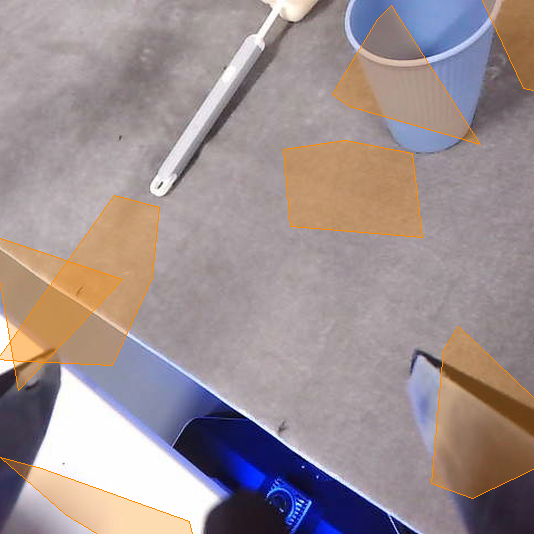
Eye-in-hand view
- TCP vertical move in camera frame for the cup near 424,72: Up
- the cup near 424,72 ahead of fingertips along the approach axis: 177 mm
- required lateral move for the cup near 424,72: Right
